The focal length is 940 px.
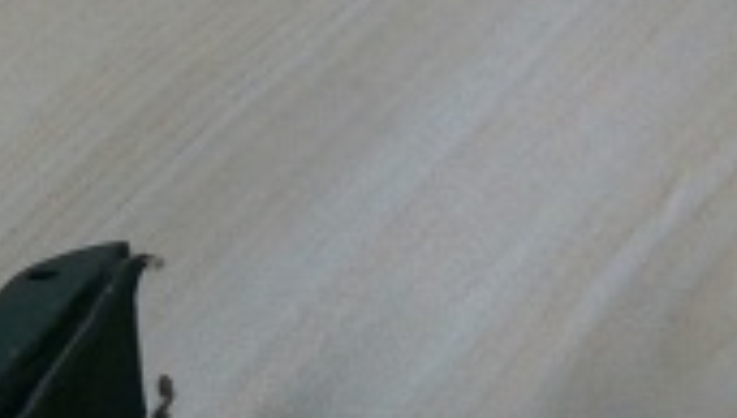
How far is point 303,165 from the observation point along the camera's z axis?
0.459 ft

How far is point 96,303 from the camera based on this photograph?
0.087 m

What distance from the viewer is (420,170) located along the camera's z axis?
0.138m

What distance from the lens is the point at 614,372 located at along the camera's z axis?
0.402 ft

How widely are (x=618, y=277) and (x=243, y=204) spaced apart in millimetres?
55

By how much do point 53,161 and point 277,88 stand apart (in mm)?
36

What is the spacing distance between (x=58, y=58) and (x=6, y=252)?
1.35 inches

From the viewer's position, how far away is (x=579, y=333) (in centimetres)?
12.5

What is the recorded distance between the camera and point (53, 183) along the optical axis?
14.2 cm

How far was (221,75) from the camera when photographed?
148 mm

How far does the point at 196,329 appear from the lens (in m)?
0.129

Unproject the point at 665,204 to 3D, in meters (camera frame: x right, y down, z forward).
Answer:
(0.043, -0.001, 0.133)

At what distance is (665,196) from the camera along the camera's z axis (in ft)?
0.440

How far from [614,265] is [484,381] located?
0.025 m

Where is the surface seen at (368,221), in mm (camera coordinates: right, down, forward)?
(0, 2, 135)

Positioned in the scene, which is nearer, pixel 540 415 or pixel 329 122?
pixel 540 415

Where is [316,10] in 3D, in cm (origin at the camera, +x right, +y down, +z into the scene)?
(-0.8, -3.2, 15.3)

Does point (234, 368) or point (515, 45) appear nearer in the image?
point (234, 368)

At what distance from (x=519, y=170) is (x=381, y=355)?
0.034 metres

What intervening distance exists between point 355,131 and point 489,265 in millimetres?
29

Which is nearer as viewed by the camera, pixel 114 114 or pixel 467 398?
pixel 467 398
